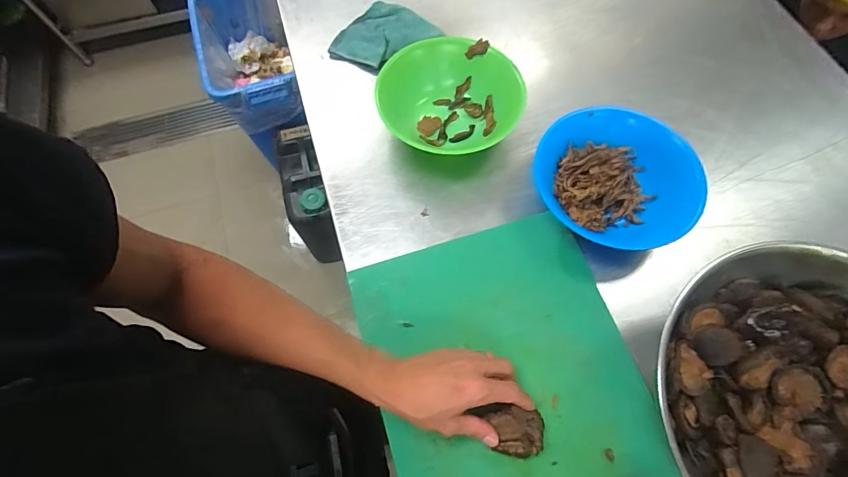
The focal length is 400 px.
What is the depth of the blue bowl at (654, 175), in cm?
57.2
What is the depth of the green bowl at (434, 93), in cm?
63.2
